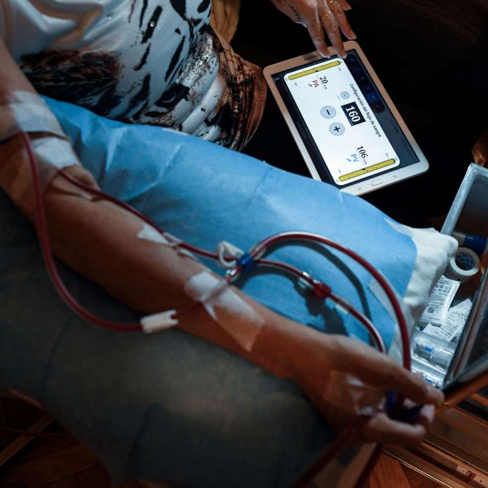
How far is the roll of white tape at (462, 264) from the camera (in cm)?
89.2
